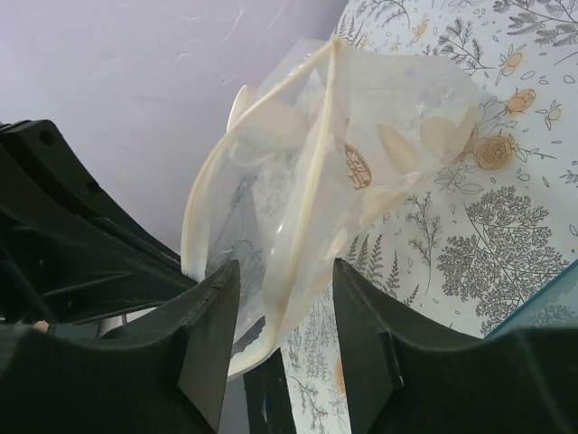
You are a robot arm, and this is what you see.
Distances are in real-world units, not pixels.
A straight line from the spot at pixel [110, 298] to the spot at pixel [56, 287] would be 2.7 centimetres long.
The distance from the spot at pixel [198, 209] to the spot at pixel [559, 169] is 22.2 centimetres.
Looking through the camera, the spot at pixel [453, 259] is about 27.4 centimetres away.
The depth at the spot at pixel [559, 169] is 22.1 centimetres.
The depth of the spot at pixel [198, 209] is 16.4 centimetres.
